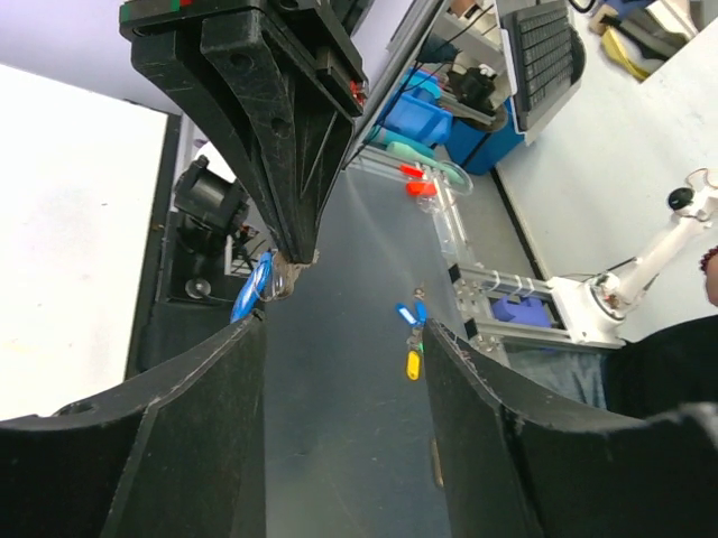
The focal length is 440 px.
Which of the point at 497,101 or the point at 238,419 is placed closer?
the point at 238,419

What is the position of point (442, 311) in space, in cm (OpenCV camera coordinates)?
(15.2, 6.5, 78.2)

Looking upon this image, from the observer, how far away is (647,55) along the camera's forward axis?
2114mm

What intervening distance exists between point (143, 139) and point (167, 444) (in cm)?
69.8

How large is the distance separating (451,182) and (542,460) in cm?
104.1

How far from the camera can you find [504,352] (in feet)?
2.624

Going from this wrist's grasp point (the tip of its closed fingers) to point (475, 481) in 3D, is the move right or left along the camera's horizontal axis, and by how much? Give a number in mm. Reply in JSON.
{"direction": "right", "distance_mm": 27}

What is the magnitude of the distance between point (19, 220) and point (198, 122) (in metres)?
0.462

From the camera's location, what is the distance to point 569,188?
2379mm

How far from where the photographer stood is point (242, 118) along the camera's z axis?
18.8 cm

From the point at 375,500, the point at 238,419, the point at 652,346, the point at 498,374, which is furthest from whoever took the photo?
the point at 652,346

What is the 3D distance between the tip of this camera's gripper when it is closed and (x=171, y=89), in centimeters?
11.4

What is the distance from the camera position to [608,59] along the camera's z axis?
2258 millimetres

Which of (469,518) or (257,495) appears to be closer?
(469,518)

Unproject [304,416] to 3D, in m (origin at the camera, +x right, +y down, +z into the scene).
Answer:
(-0.065, 0.178, 0.552)

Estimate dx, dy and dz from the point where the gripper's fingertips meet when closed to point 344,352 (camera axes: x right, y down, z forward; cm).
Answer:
(-1.2, 9.5, 48.4)

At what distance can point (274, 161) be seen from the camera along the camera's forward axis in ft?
0.636

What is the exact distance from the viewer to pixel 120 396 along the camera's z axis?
0.081 metres

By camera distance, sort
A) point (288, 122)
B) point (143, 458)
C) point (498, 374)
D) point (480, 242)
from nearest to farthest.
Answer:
point (143, 458), point (498, 374), point (288, 122), point (480, 242)

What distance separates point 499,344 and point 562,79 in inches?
18.40

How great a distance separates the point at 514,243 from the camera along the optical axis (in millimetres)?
2573

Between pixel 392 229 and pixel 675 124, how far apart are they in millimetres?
1846

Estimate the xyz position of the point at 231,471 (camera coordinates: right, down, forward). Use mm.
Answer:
(-32, 50, 112)

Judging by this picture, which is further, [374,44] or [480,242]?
[480,242]

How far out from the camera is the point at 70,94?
0.645 m

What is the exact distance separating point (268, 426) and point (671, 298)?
75.88 inches

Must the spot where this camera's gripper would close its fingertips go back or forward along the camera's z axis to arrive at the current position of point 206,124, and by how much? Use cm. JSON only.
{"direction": "forward", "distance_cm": 3.8}
